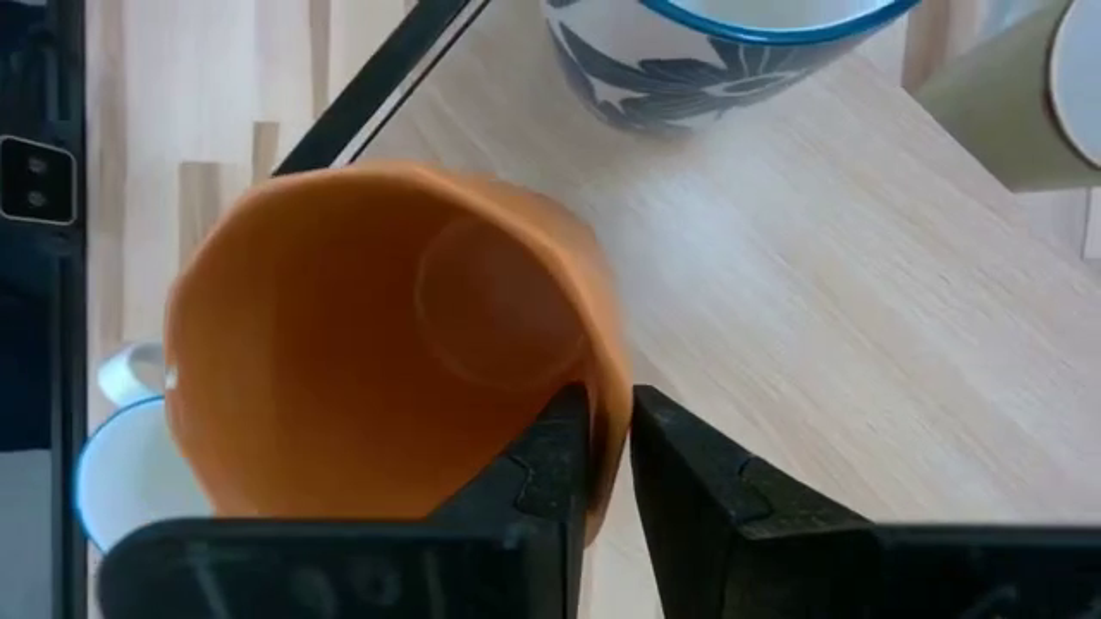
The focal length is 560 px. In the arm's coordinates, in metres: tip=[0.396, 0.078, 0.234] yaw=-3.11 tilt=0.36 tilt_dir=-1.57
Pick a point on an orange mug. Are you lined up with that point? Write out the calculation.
Orange mug: pixel (391, 360)
Where the gripper would land: (608, 408)
Error right in the image ≈ -0.055 m
Error up in the image ≈ 0.006 m
Image right, in the arm's axes = (cos(yaw), sin(yaw)) = (cos(-3.11), sin(-3.11)) = (-1.000, -0.032)
Image up, in the arm's axes = (-sin(yaw), cos(yaw)) = (0.032, -1.000)
Move = error right × image right + error up × image up = -0.055 × (-1.000, -0.032) + 0.006 × (0.032, -1.000) = (0.055, -0.004) m
Goal = tip + move = (0.396, 0.078) + (0.055, -0.004) = (0.451, 0.074) m
Length of the move = √(0.055² + (-0.004)²) = 0.055 m
Lined up (within 0.02 m)? 0.055 ≥ 0.02, so no
